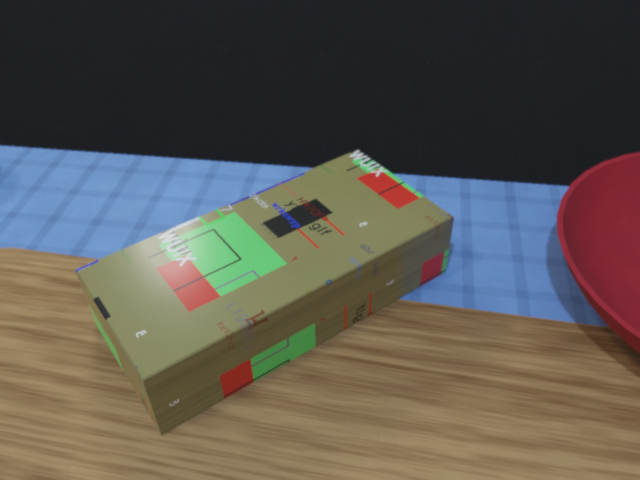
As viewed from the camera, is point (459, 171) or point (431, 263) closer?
point (431, 263)

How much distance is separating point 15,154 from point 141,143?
0.706 feet

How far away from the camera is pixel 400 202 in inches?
13.83

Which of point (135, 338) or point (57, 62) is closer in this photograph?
point (135, 338)

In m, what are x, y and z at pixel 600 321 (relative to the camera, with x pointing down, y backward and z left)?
(0.044, -0.339, -0.152)

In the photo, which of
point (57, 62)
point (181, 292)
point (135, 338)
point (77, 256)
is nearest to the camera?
point (135, 338)

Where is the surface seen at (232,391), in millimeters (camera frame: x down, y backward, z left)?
(74, -306, 43)

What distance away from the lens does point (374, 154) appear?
648 mm

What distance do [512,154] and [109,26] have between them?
1.353ft

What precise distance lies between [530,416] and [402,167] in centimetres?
39.2

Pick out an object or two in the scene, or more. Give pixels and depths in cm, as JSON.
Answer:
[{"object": "box", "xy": [261, 282], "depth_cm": 30.5}]

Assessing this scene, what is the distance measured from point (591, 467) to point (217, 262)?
198 millimetres

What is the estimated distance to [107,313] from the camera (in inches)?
11.50

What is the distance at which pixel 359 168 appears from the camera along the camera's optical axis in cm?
37.7

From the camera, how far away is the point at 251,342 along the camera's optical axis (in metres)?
0.29

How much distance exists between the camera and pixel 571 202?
347 millimetres

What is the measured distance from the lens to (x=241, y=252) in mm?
322

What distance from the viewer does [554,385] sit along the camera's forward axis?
30.8 centimetres
